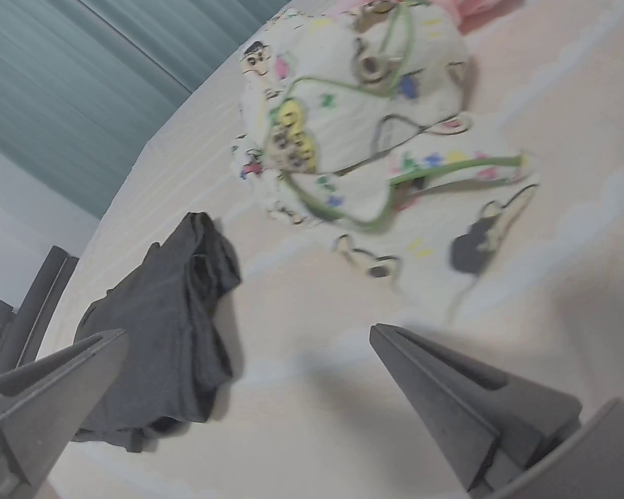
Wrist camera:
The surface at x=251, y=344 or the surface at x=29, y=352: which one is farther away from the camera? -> The surface at x=29, y=352
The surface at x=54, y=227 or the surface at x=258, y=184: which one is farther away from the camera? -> The surface at x=54, y=227
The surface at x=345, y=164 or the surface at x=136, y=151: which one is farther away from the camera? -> The surface at x=136, y=151
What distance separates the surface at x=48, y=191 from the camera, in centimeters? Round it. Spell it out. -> One hundred fifty-eight centimetres
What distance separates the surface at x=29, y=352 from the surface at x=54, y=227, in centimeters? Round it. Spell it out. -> One hundred eight centimetres
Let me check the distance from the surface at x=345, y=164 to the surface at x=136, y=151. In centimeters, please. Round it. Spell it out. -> Two hundred six centimetres
